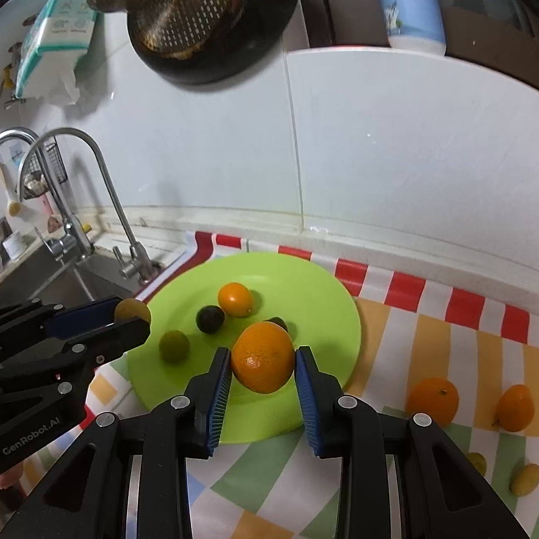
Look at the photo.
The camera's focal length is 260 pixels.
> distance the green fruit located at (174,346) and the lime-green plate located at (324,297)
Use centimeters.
About 14.7 cm
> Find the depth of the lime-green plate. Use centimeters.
About 24.1 cm
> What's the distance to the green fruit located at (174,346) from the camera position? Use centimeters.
About 21.2 cm
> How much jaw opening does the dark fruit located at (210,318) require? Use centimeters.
About 2.7 cm
